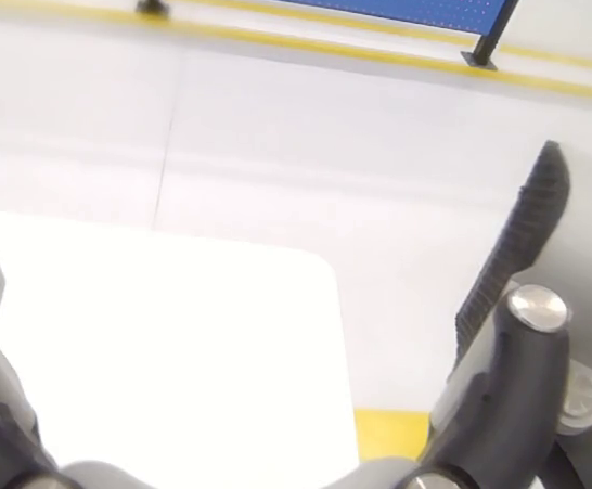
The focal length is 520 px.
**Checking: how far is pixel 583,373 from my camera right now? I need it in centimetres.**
Around 9.8 cm.

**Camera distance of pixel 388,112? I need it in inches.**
Around 74.9 in.

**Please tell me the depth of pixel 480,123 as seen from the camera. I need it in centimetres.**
Around 201.0 cm.

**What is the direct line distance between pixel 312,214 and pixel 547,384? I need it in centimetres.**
Around 140.1 cm.

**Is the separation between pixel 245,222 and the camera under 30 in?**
No.

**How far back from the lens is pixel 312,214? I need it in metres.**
Around 1.481 m.

